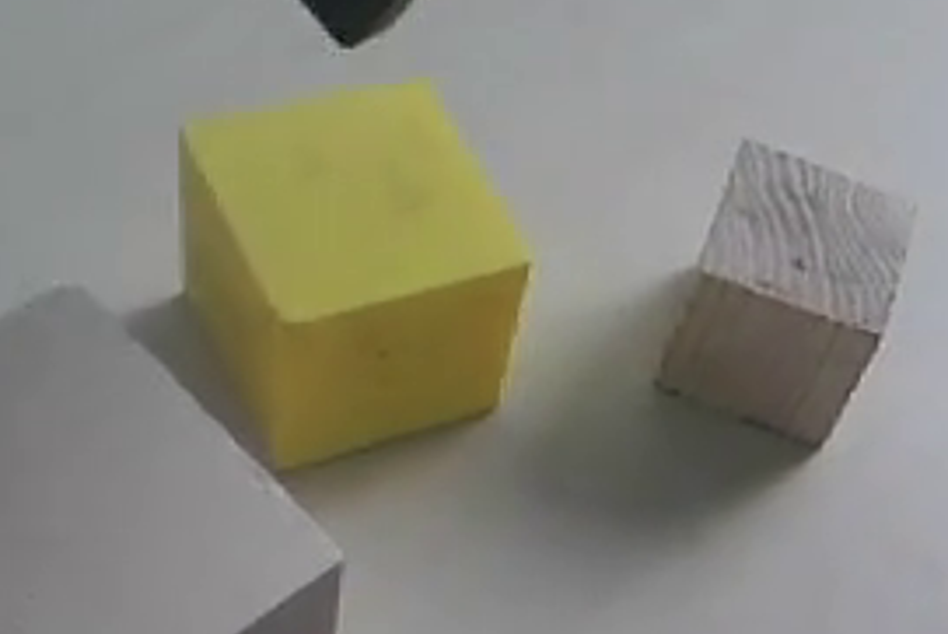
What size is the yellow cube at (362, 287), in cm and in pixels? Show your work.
True span ~ 8.1 cm
Edge pixels: (309, 101), (405, 434)
Apparent span = sqrt((405 - 309)**2 + (434 - 101)**2) = 347 px
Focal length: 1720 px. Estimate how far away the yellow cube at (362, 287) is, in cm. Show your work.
Depth = focal length * true span / apparent span = 1720 * 8.1 / 347 = 40.1 cm
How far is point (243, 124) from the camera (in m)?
0.395
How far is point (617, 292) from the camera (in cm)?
47.5
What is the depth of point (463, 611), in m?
0.414
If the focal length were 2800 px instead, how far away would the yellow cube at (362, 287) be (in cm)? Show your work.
Depth = focal length * true span / apparent span = 2800 * 8.1 / 347 = 65.4 cm
